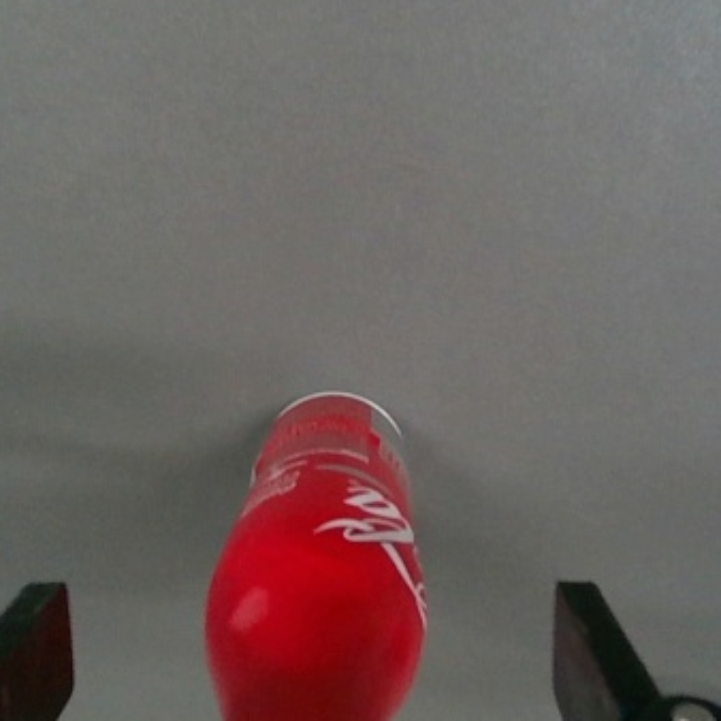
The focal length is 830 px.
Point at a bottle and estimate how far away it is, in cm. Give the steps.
Pixel: (312, 606)
Edge pixels: (205, 608), (425, 613)
Span in pixels = √((425 - 205)² + (613 - 608)²) = 220 px
Physical span ≈ 5.0 cm
Depth = focal length · physical span / span in pixels = 830 · 5.0 / 220 = 18.9 cm
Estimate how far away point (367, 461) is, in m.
0.239
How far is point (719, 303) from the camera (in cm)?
29.3
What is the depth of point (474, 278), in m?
0.291
